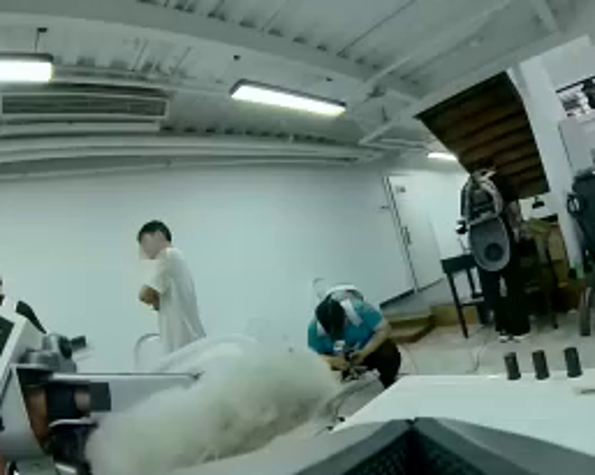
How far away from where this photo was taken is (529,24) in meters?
2.449

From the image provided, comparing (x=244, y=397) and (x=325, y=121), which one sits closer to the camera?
(x=244, y=397)

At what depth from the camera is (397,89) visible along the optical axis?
3.257 metres

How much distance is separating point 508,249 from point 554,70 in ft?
22.381

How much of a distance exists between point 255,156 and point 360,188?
1667 millimetres

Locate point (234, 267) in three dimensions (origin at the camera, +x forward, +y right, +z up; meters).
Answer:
(3.583, -0.617, -0.292)

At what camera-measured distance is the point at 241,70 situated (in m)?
2.785

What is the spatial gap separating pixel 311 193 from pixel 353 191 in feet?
2.442

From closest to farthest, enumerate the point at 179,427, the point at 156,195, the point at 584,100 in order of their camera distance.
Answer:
the point at 179,427, the point at 156,195, the point at 584,100

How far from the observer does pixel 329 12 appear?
2255 millimetres

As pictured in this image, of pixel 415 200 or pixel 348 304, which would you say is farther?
pixel 415 200

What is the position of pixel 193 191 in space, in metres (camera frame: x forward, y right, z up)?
(3.524, -1.014, 0.440)

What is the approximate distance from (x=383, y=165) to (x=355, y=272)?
5.812 ft

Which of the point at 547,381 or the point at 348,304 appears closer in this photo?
the point at 547,381

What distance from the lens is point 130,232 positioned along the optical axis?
3118 millimetres

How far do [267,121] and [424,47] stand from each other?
71.88 inches

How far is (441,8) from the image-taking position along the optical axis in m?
2.242

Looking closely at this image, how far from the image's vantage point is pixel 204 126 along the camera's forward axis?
3556mm

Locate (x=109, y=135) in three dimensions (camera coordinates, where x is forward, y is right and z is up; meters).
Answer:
(2.780, -1.509, 0.781)

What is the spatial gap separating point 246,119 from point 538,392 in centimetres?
344.8

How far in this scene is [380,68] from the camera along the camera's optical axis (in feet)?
10.065

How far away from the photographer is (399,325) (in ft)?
12.863

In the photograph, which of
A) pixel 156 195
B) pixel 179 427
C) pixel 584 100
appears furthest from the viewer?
pixel 584 100
